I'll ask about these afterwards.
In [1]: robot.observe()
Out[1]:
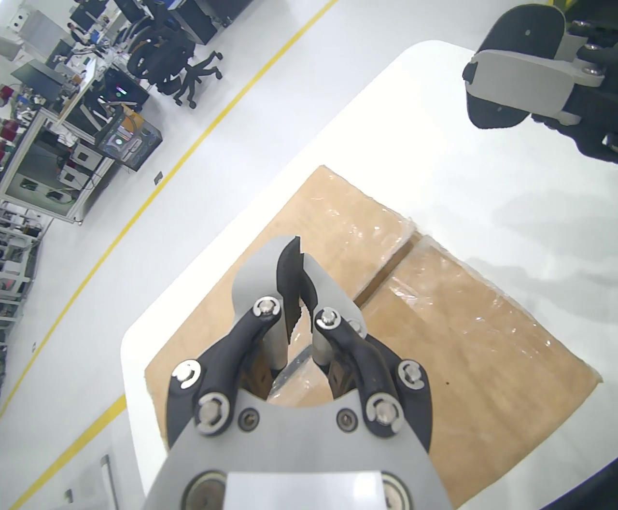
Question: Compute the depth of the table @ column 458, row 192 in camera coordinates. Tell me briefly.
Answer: It's 30.9 cm away.

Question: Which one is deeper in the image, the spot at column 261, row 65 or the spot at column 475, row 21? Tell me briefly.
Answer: The spot at column 261, row 65, it's more distant.

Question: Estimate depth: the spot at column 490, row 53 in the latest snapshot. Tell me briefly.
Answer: It's 10.1 cm away.

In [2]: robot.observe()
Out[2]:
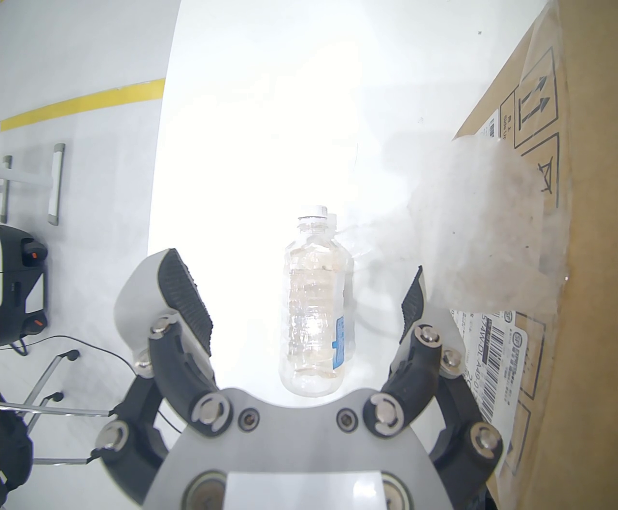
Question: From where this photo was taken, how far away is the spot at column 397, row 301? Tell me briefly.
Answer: Close to 24.0 cm.

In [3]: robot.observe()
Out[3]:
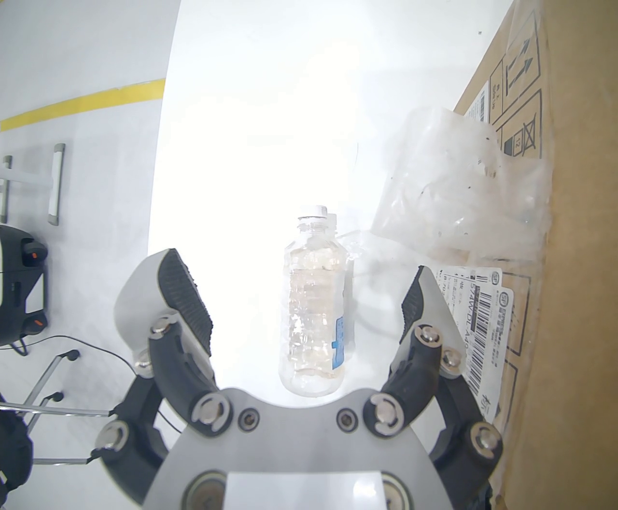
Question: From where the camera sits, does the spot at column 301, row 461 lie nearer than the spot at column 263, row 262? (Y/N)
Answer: Y

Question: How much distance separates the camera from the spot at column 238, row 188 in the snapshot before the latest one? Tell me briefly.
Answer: I'd say 28.7 cm.

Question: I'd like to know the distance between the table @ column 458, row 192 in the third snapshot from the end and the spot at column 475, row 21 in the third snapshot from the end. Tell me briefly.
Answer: It comes to 162.8 cm.

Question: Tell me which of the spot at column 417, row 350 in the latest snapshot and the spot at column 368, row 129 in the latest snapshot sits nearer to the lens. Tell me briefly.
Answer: Should be the spot at column 417, row 350 in the latest snapshot.

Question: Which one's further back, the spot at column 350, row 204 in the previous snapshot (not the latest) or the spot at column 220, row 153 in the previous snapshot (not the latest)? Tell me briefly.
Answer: That's the spot at column 220, row 153 in the previous snapshot (not the latest).

